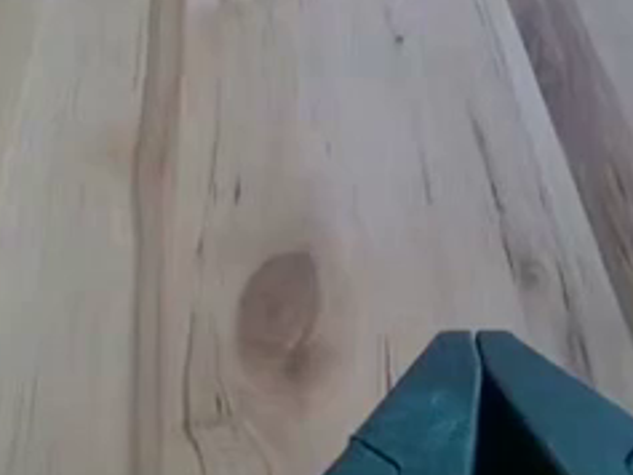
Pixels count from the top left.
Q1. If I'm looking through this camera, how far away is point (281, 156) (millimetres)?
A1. 204 millimetres.

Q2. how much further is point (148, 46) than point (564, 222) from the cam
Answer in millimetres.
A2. 64 millimetres.

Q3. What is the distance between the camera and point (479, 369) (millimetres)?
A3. 92 millimetres.

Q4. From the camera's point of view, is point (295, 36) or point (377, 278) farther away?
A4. Point (295, 36).

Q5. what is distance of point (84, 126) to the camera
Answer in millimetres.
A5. 223 millimetres.

